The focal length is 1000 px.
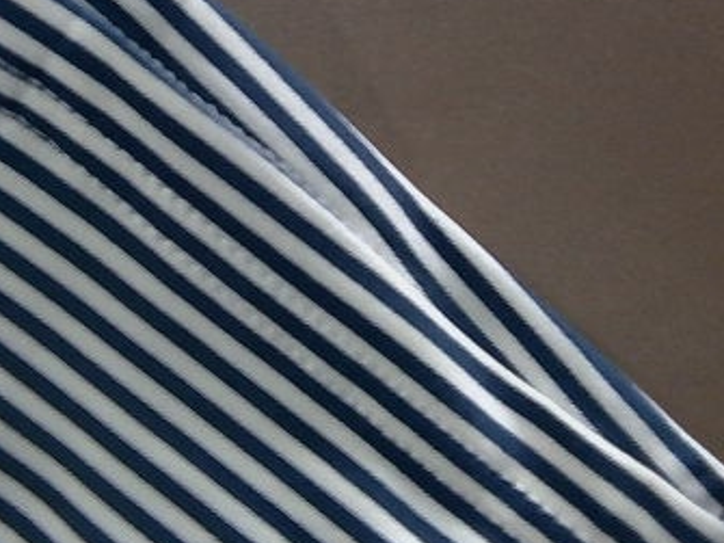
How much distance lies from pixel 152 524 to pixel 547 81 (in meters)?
0.09

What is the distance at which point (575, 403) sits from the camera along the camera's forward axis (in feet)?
0.53

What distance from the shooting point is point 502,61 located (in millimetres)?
163

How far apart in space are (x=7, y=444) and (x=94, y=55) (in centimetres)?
6.0

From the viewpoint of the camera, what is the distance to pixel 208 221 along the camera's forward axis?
151 mm

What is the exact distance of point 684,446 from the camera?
0.16m

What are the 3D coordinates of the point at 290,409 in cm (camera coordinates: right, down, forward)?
(-1.1, 2.1, 15.5)

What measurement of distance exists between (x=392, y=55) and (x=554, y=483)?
0.07 meters

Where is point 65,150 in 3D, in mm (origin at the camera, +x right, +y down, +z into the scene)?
(-45, -18, 149)

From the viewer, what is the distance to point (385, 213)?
0.16m

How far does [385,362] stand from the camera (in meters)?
0.15

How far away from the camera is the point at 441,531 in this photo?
15.8 cm

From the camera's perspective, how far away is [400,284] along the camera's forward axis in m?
0.15

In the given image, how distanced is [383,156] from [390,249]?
16 mm

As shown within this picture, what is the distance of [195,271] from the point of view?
0.499 ft

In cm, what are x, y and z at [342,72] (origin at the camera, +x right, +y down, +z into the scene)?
(-0.3, -3.2, 15.9)

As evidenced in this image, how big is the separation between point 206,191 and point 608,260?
0.07 meters

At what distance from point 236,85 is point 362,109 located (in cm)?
2.2
